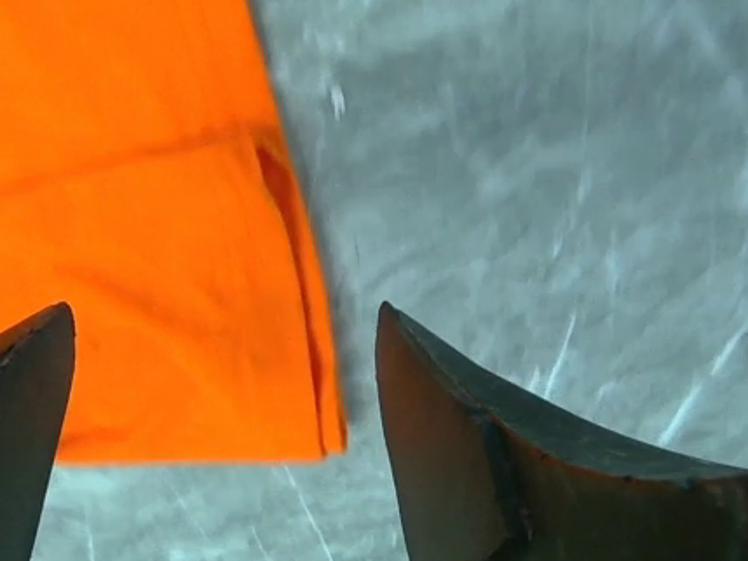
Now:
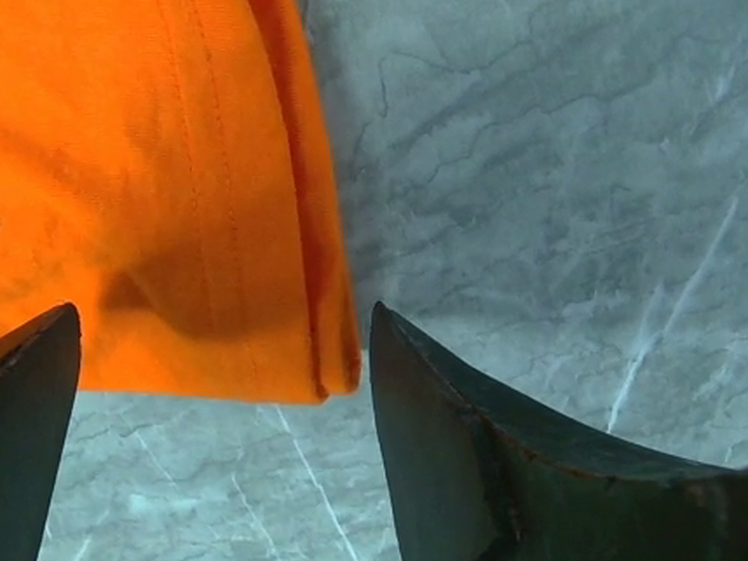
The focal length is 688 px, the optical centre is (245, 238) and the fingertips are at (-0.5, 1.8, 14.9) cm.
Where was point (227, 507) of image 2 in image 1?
[247, 553]
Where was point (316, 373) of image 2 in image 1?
[319, 436]
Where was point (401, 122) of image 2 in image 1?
[369, 272]
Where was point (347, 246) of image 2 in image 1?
[336, 353]
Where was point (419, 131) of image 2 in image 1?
[380, 277]
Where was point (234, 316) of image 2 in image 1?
[261, 399]
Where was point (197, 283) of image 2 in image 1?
[236, 379]
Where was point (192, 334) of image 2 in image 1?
[228, 413]
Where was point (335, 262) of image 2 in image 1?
[330, 363]
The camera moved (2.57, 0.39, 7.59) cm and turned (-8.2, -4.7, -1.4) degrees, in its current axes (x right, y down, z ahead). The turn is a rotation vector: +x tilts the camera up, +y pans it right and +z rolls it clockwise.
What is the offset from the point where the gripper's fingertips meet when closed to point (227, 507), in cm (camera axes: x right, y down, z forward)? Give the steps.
In image 1: (247, 553)
Lens distortion: small
Without the rotation = (247, 553) rotated by (8.2, 4.7, 1.4) degrees = (296, 442)
Parallax in x = 296 − 227 = 69 px
Pixels from centre = 296 − 245 = 51 px
Depth = (focal length × move right − pixels from centre × move ahead) ÷ parallax = (688 × 2.57 − 51 × 7.59) ÷ 69 = (1768.16 − 387.09) ÷ 69 = 1381.07 ÷ 69 = 20.0 cm
Right of the camera = (x − centre x) × depth ÷ focal length = (227 − 245) × 20.0 ÷ 688 = -0.5 cm
Down from the camera = (y − centre y) × depth ÷ focal length = (507 − 238) × 20.0 ÷ 688 = 7.8 cm
Offset = (right, down, depth) − fingertips = (-0.5, 7.8, 20.0) − (-0.5, 1.8, 14.9) = (0.0, 6.0, 5.1) cm
Would the fingertips close on that exact spot? no
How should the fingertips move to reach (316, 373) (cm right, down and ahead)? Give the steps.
In image 1: (319, 436)
Lens distortion: small
Without the rotation = (319, 436) rotated by (8.2, 4.7, 1.4) degrees = (370, 337)
Parallax in x = 370 − 316 = 54 px
Pixels from centre = 370 − 245 = 125 px
Depth = (focal length × move right − pixels from centre × move ahead) ÷ parallax = (688 × 2.57 − 125 × 7.59) ÷ 54 = (1768.16 − 948.75) ÷ 54 = 819.41 ÷ 54 = 15.2 cm
Right of the camera = (x − centre x) × depth ÷ focal length = (316 − 245) × 15.2 ÷ 688 = 1.6 cm
Down from the camera = (y − centre y) × depth ÷ focal length = (373 − 238) × 15.2 ÷ 688 = 3.0 cm
Offset = (right, down, depth) − fingertips = (1.6, 3.0, 15.2) − (-0.5, 1.8, 14.9) = (2.1, 1.2, 0.3) cm
Would the fingertips close on that exact spot? maybe
